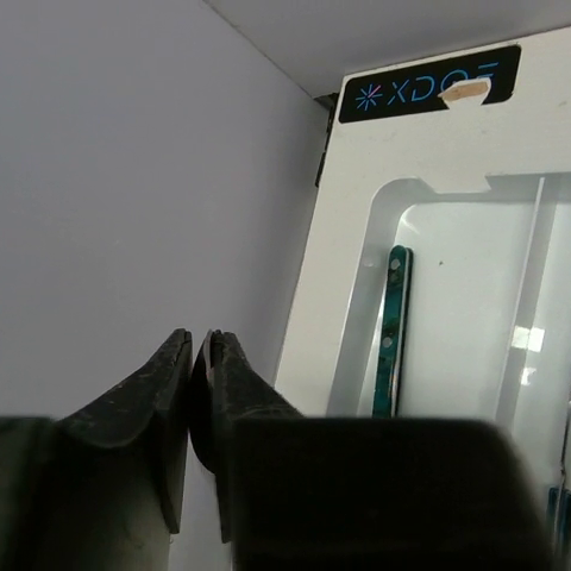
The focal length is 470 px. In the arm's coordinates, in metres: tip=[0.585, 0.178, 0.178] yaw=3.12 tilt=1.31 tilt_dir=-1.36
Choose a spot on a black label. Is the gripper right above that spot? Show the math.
Black label: pixel (409, 89)
Spot straight below the gripper: (393, 390)
Offset right in the picture ≈ 0.034 m
Offset up in the picture ≈ 0.189 m
Picture right, in the arm's axes = (cos(yaw), sin(yaw)) = (cos(3.12), sin(3.12)) = (-1.000, 0.022)
Picture up, in the arm's axes = (-sin(yaw), cos(yaw)) = (-0.022, -1.000)
Move = offset right × picture right + offset up × picture up = 0.034 × (-1.000, 0.022) + 0.189 × (-0.022, -1.000) = (-0.038, -0.188) m
New position = tip + move = (0.585, 0.178) + (-0.038, -0.188) = (0.547, -0.010) m
Distance to move = √((-0.038)² + (-0.188)²) = 0.192 m
Lined up (within 0.02 m)? 0.192 ≥ 0.02, so no
